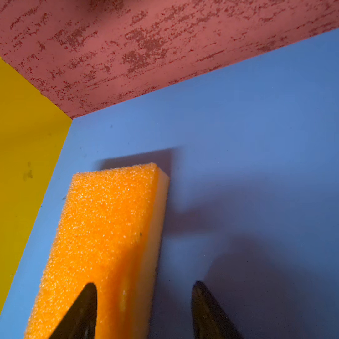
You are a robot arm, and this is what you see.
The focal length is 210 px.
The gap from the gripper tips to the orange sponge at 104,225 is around 41 mm.
